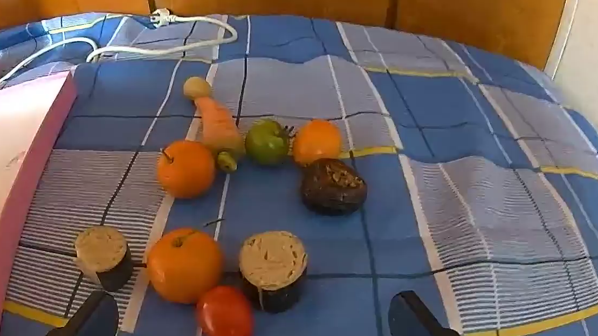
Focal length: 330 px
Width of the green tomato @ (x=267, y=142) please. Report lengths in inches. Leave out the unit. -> 1.2
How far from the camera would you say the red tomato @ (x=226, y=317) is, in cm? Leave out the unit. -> 14.1
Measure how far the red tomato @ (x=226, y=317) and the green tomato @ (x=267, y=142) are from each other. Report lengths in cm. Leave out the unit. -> 12.6
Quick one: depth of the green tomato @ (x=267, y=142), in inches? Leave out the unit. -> 8.9
